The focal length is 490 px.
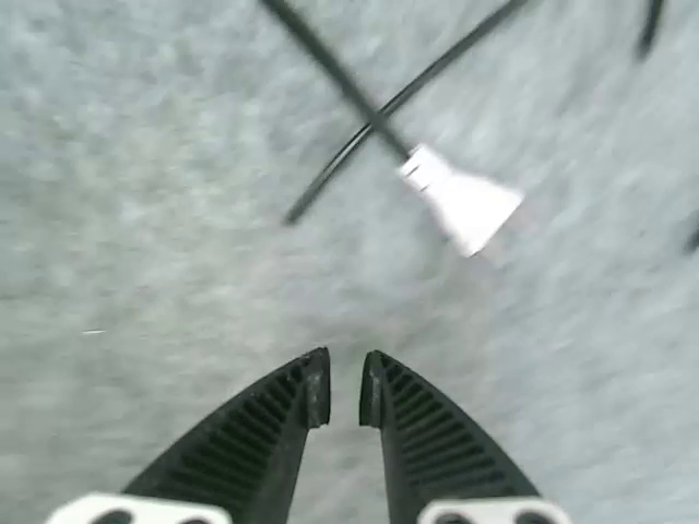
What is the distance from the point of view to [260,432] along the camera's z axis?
0.095 m

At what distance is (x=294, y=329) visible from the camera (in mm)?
180

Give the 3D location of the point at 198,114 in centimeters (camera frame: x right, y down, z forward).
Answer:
(-4.6, -4.2, 14.1)

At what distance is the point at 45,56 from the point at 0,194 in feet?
0.132

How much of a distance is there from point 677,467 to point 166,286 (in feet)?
1.035

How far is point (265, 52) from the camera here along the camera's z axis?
0.455 feet

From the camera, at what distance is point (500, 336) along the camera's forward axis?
21.2 cm

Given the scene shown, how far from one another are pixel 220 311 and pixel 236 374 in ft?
0.092

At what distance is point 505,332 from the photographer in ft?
0.695

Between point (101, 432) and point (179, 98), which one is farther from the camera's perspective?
point (101, 432)

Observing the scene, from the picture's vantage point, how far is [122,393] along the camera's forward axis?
17.2 cm

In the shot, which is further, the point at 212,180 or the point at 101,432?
the point at 101,432

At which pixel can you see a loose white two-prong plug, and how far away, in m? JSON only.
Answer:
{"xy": [464, 209], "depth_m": 0.178}

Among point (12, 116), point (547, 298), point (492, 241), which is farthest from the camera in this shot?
point (547, 298)

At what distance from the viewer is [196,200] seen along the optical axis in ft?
0.495

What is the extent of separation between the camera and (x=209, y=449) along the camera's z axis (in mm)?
87

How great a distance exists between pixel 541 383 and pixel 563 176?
10.2 centimetres

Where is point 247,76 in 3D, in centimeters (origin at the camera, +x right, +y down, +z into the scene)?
(-3.2, -5.3, 14.0)
